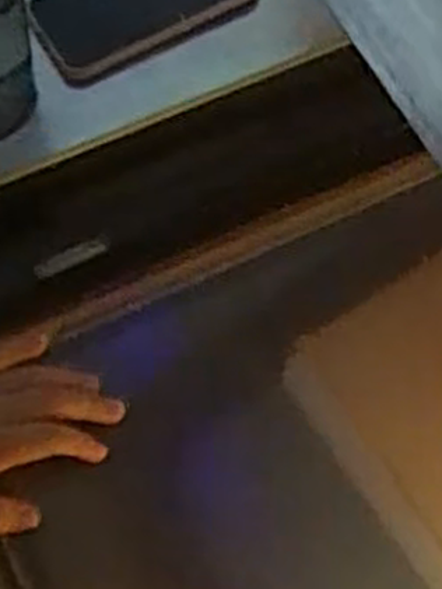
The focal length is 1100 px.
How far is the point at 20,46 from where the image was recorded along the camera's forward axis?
2.370 feet

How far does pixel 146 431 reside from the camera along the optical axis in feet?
3.245

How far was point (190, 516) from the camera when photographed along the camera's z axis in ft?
3.210

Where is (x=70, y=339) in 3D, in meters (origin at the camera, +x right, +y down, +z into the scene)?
(-0.102, 0.030, 0.742)

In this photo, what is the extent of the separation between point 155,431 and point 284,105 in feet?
1.160

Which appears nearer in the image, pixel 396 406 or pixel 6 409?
pixel 6 409

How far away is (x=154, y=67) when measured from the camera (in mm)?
754

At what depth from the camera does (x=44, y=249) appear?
0.739 m

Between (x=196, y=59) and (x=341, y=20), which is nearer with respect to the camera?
(x=341, y=20)

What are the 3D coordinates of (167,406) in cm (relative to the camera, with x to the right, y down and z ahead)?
(-4.9, 10.0, 99.4)

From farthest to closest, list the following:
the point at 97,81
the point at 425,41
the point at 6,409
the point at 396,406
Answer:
the point at 396,406
the point at 97,81
the point at 6,409
the point at 425,41

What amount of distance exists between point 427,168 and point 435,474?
0.281 m

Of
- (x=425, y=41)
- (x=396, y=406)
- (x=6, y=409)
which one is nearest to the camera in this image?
(x=425, y=41)

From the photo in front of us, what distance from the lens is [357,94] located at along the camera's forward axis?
766mm

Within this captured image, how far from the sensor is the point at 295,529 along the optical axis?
3.220 feet

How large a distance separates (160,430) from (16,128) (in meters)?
0.360

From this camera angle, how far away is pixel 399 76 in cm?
19.2

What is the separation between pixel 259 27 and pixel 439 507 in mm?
415

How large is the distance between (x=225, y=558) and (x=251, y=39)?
0.457m

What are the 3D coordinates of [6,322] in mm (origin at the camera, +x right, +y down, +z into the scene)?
(-144, 19, 734)

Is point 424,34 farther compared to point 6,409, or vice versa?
point 6,409

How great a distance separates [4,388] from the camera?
67.1 centimetres

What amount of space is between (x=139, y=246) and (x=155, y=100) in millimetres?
102
